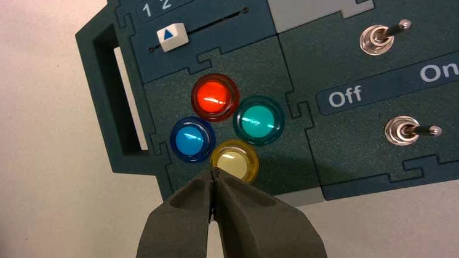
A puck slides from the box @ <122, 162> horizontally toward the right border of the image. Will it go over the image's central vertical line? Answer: yes
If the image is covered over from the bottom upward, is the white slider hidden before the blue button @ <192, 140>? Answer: no
